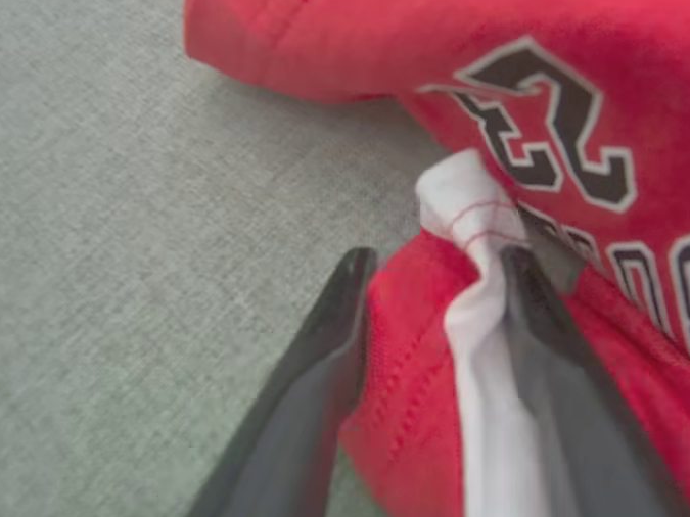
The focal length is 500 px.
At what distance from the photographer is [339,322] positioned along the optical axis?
0.281 ft

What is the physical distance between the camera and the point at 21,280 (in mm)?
123

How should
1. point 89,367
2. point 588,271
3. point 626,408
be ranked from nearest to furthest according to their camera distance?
1. point 626,408
2. point 588,271
3. point 89,367

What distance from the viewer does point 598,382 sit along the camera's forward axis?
0.067 m

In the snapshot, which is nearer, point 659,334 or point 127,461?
point 659,334

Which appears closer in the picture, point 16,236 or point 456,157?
point 456,157

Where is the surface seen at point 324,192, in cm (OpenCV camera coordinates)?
(-0.4, -1.5, 11.4)

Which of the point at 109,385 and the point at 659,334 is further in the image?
the point at 109,385

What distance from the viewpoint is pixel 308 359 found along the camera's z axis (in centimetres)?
8.0

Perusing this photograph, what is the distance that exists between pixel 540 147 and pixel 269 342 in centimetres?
6.4

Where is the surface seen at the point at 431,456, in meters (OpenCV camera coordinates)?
(0.014, 0.032, 0.081)

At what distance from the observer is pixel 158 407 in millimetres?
105

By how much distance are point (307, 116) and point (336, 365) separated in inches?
2.62

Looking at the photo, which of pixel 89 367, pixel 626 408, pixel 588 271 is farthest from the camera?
pixel 89 367

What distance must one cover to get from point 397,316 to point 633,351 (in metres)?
0.042

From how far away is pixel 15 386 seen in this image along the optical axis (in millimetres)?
114

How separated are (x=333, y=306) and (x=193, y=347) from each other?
0.112 feet

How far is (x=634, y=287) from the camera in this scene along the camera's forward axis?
0.245 feet

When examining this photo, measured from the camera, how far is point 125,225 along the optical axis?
0.122 metres

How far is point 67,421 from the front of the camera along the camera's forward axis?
0.354 ft

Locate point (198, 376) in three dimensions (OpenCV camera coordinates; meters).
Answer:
(-0.027, 0.022, 0.105)

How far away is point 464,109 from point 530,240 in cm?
3.1

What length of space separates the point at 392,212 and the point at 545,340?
0.046 metres
